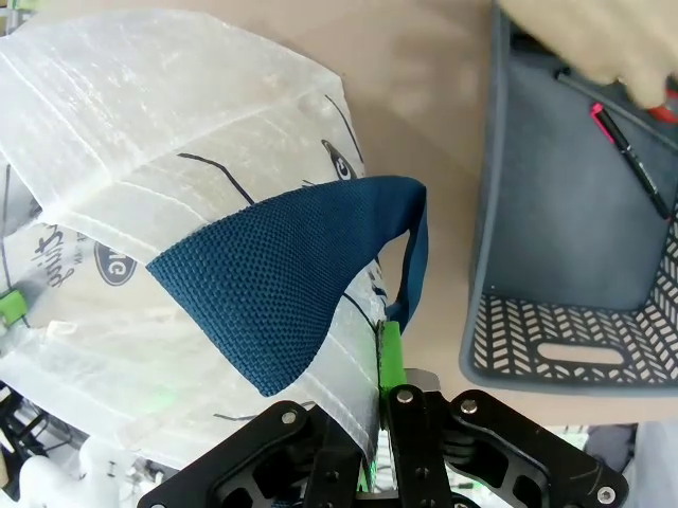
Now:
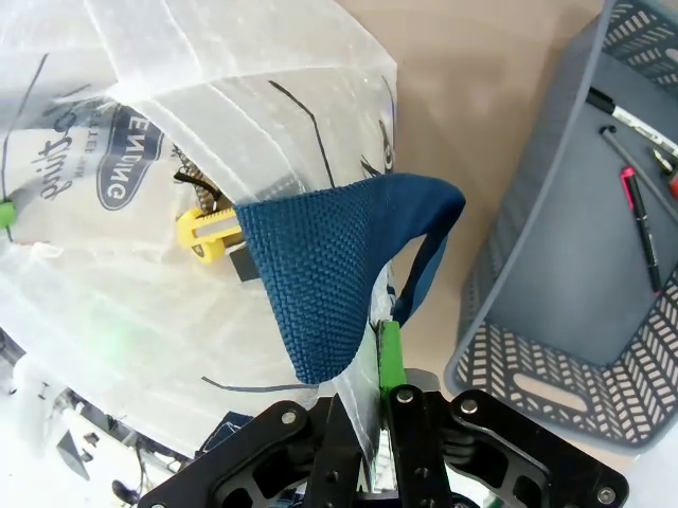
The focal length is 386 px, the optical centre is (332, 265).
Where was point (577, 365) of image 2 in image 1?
[606, 317]
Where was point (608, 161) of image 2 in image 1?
[574, 103]
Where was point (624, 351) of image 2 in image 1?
[652, 289]
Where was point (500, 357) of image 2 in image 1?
[521, 331]
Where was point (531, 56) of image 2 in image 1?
[464, 24]
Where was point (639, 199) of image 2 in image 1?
[617, 131]
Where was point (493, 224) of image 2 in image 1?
[477, 202]
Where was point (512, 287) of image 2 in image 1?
[516, 258]
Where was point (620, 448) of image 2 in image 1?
[666, 391]
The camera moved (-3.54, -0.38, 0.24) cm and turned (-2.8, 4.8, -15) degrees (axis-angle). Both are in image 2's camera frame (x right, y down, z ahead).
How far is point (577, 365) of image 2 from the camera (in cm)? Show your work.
Same point in image 1: (606, 317)
Lens distortion: too large to triangulate
Estimated depth ≈ 39.0 cm
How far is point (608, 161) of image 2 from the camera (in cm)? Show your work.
Same point in image 1: (574, 103)
Lens distortion: too large to triangulate
Estimated depth ≈ 30.3 cm
